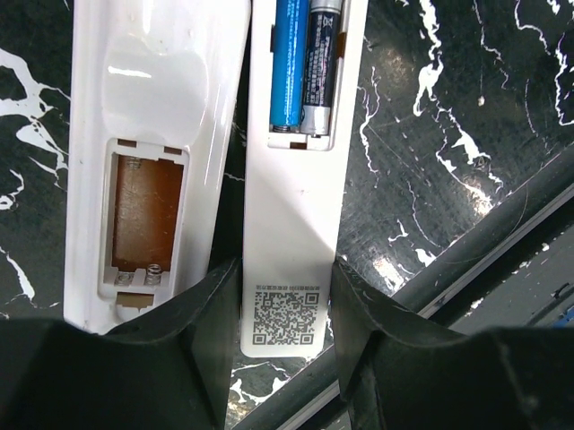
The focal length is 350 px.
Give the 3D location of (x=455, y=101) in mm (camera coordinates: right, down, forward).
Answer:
(73, -51, 151)

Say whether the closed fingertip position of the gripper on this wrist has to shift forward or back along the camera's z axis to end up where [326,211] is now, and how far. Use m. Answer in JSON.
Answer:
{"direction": "back", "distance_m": 0.020}

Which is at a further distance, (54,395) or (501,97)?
(501,97)

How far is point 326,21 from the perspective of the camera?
0.358ft

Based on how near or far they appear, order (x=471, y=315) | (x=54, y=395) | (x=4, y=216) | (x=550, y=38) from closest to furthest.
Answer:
(x=54, y=395)
(x=4, y=216)
(x=550, y=38)
(x=471, y=315)

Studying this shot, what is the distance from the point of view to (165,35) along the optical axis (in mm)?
101

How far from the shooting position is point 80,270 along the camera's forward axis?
0.118 m

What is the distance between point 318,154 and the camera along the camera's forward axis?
12.1cm

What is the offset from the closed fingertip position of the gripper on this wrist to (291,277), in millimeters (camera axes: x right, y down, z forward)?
(3, 4, -12)

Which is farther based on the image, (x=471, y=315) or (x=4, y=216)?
(x=471, y=315)

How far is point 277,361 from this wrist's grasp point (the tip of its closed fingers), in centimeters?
5.9

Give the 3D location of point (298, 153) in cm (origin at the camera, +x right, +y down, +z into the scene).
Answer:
(0.3, -2.2, 12.1)

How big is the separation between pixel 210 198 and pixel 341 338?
2.49 inches

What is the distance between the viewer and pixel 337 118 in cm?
11.8

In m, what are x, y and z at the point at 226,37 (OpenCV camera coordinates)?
(-0.019, -0.055, 0.105)

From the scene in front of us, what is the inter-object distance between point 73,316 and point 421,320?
0.378 ft

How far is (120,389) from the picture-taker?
4.5 centimetres

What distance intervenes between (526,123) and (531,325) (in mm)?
128

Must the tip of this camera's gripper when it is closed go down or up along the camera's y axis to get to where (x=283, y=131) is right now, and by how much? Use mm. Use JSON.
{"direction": "up", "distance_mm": 49}

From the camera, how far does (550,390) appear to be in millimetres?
31

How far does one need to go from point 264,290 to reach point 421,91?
0.345 feet

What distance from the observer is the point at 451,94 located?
15.0 cm

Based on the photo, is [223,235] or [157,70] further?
[223,235]

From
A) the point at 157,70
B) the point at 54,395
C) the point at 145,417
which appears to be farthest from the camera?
the point at 157,70

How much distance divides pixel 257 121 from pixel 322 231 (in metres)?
0.046

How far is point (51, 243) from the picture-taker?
0.427ft

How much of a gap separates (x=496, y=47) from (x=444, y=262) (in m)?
0.107
